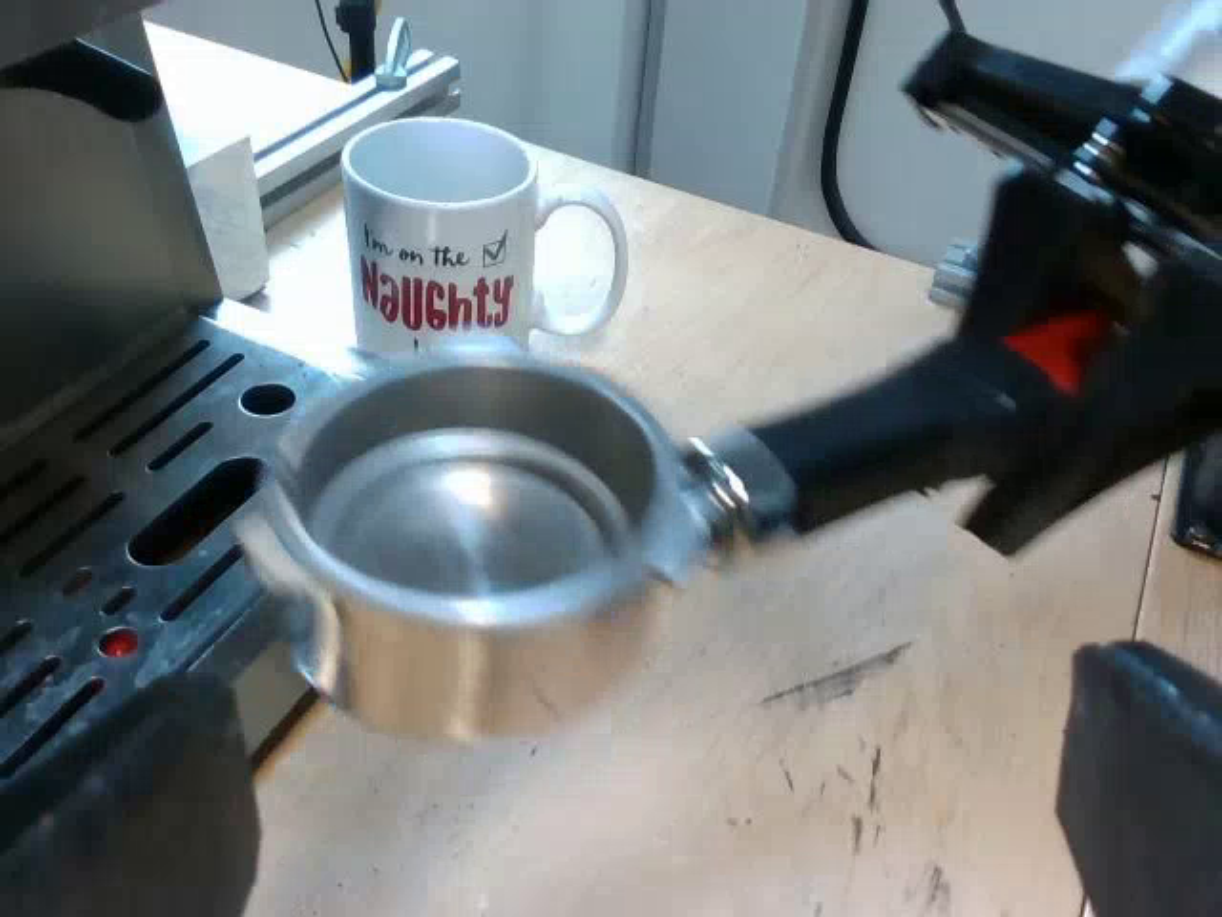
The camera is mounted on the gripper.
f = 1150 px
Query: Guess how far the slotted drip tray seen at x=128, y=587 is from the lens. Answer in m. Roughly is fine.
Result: I'd estimate 0.34 meters.
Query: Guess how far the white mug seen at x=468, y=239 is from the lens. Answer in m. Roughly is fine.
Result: I'd estimate 0.47 meters.
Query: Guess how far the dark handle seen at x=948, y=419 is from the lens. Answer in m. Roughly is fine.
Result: I'd estimate 0.24 meters.
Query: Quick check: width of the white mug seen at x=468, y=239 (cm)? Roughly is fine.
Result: The white mug seen at x=468, y=239: about 12 centimeters.
